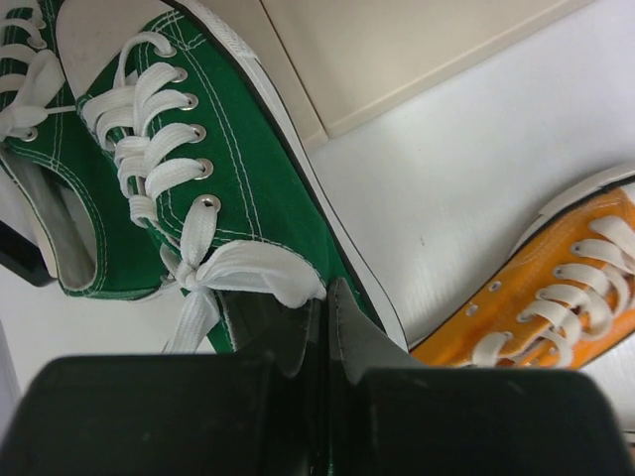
> If I'm looking through this camera, how far away is the spot at pixel [600, 234], in centimeters?
It's 20.7 cm away.
> What is the true 3D distance from the spot at pixel [440, 107] to the spot at pixel [182, 76], in centimeters?
That's roughly 18.1 cm.
> Estimate the camera's range to the spot at pixel [440, 107]. I need it in centimeters.
Around 27.0 cm.
> How far off is the spot at pixel [99, 162] from the spot at pixel [560, 318], in centimeters?
The distance is about 25.7 cm.
> I want to know how far the spot at pixel [99, 162] is from the camera. I need it in centimeters.
It's 21.4 cm away.
> does the spot at pixel [307, 329] sit closer to the lens than the spot at pixel [560, 318] does
yes
> Taking the spot at pixel [182, 76] as the reference, how far behind it is the spot at pixel [507, 345] in depth, in centimeters?
by 3.4 cm
